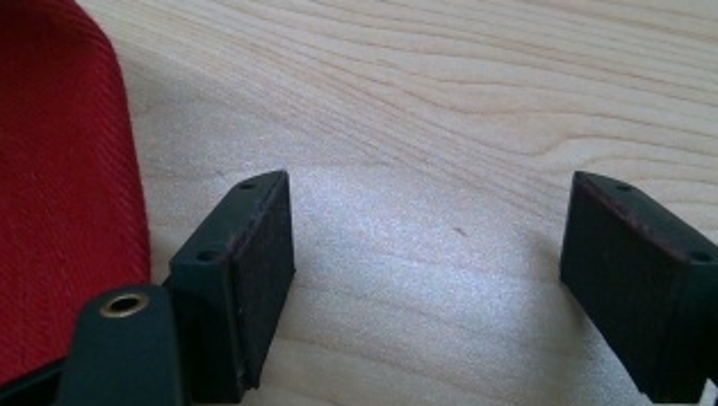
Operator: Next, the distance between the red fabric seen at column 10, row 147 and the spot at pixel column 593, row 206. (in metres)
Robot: About 0.130m.
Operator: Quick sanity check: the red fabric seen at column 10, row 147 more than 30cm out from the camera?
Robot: No.
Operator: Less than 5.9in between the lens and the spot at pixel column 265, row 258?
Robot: Yes.
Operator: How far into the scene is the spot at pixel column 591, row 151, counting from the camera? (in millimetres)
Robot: About 122mm.
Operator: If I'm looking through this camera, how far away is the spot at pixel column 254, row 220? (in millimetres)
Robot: About 78mm.
